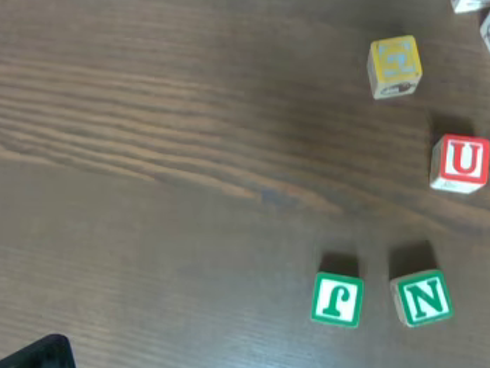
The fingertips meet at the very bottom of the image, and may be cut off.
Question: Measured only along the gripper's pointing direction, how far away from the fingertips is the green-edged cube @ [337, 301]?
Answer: 0.159 meters

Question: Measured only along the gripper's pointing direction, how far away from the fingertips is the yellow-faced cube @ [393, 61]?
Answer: 0.251 meters

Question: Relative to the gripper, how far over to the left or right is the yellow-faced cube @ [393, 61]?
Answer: 0.069 meters right

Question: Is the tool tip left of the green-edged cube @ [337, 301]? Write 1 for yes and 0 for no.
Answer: 1

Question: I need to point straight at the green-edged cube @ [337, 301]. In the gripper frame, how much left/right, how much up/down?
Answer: 0.029 meters right, 0.110 meters down

